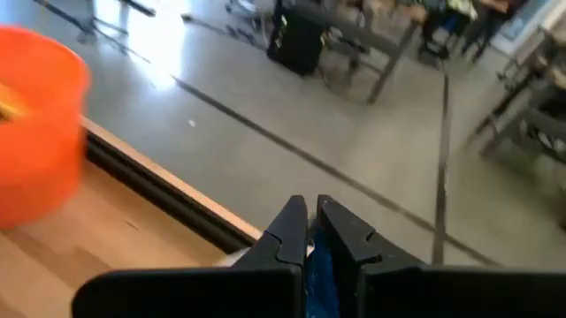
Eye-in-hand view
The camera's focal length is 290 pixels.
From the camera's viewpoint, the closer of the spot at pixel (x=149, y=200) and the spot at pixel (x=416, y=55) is the spot at pixel (x=149, y=200).
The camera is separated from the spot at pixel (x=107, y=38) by 7.1 feet.
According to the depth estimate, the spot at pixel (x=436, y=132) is 9.3 feet from the camera.
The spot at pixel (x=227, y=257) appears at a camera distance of 0.9 feet.
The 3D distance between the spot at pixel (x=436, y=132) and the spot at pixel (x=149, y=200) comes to 9.9 feet.
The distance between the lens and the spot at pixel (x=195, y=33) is 8.9 feet.
